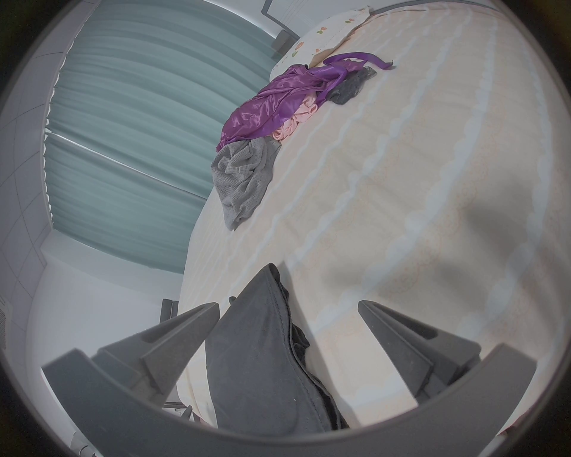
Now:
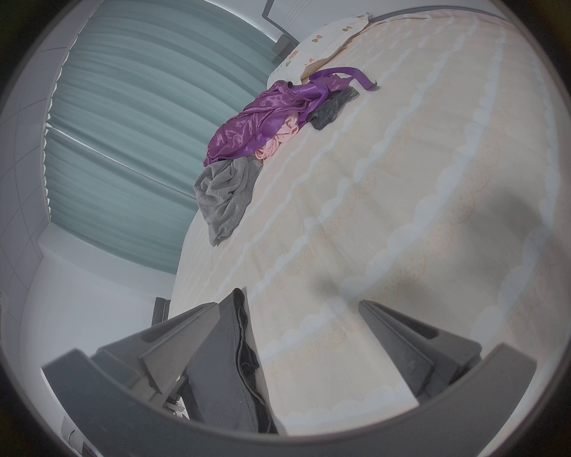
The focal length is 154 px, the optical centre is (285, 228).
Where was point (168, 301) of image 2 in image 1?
[175, 302]
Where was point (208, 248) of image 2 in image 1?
[224, 234]
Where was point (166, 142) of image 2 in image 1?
[169, 141]
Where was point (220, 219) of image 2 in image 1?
[242, 197]
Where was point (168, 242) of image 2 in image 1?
[174, 242]
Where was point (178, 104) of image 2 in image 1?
[181, 102]
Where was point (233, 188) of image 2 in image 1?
[254, 165]
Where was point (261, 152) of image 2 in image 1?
[279, 132]
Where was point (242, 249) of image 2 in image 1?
[270, 223]
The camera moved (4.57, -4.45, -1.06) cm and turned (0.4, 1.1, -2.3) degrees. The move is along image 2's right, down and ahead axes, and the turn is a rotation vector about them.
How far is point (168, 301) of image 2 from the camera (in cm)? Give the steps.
Match in image 1: (175, 302)
Lens distortion: too large to triangulate
Estimated depth ≈ 193.9 cm
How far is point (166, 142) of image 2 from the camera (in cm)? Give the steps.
Match in image 1: (169, 141)
Lens distortion: too large to triangulate
Estimated depth ≈ 108.1 cm
